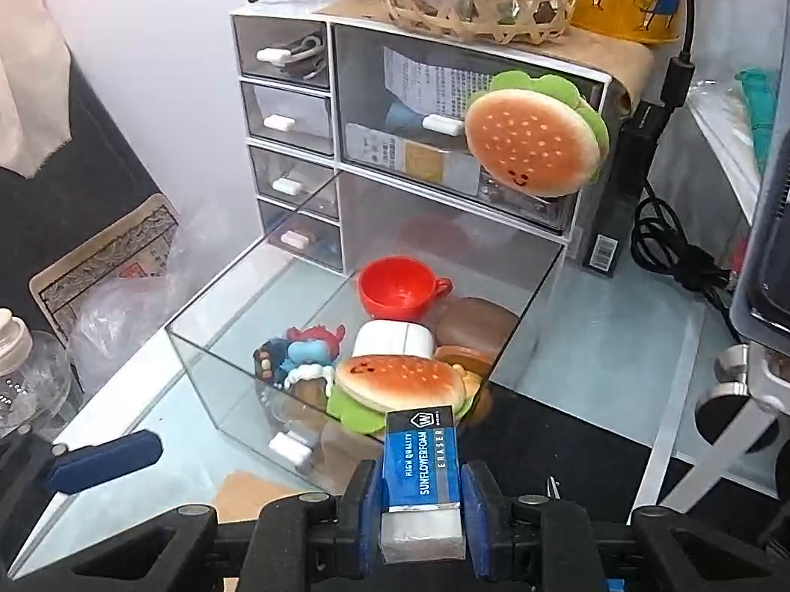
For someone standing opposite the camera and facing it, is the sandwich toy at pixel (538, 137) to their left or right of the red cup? left
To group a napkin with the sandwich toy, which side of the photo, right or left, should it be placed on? right
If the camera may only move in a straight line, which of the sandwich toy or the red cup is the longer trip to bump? the red cup
